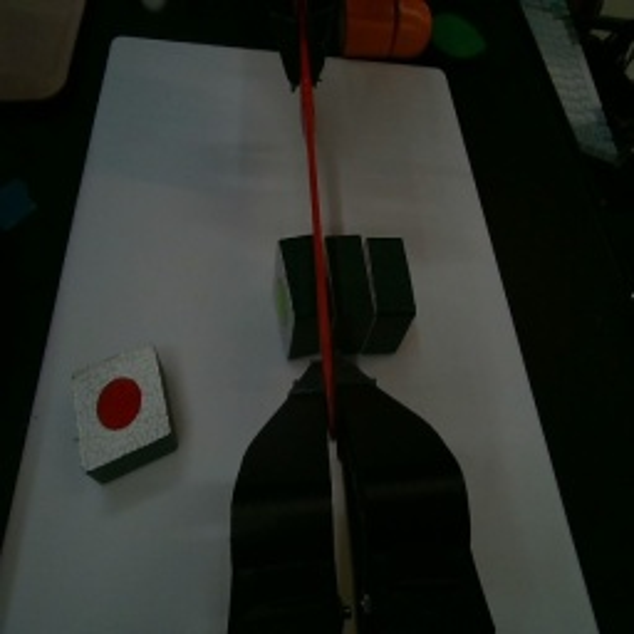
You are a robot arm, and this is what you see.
how far apart the spot at pixel <21, 60> and the spot at pixel <162, 345>
Measure in metres. Reply in plain English.

Going straight from the spot at pixel <21, 60> to the spot at pixel <162, 345> covers 0.186 metres.

How far is the spot at pixel <21, 60> from me, looking through this camera in metres? Reply in plain English.

Measured from the camera, the spot at pixel <21, 60> is 0.243 metres away.

Next, the distance between the spot at pixel <407, 231> and the spot at pixel <30, 65>. Measure in metres. Reply in plain English.

A straight line from the spot at pixel <407, 231> to the spot at pixel <30, 65> would be 0.252 metres long.

Which of the spot at pixel <30, 65> and the spot at pixel <414, 402> is at the front, depth-wise? Reply in plain English.

Comparing the spot at pixel <30, 65> and the spot at pixel <414, 402>, the smaller distance from the camera belongs to the spot at pixel <414, 402>.

Estimate how far from the lens the spot at pixel <162, 345> is. Measure in metres. Reply in plain English.

In this image, the depth of the spot at pixel <162, 345> is roughly 0.185 metres.

